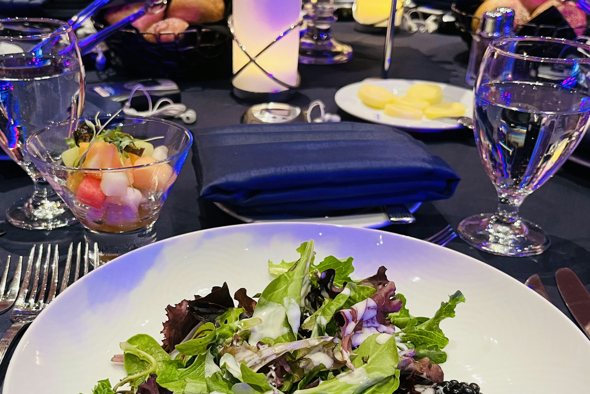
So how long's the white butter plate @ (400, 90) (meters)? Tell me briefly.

Probably 0.142 m.

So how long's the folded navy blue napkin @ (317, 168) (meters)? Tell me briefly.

Probably 0.207 m.

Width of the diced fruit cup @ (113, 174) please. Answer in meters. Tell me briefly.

Around 0.109 m across.

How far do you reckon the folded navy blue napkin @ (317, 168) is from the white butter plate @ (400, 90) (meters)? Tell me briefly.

Somewhere around 0.307 m.

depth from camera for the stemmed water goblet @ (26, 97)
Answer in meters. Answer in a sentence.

Its depth is about 0.655 m.

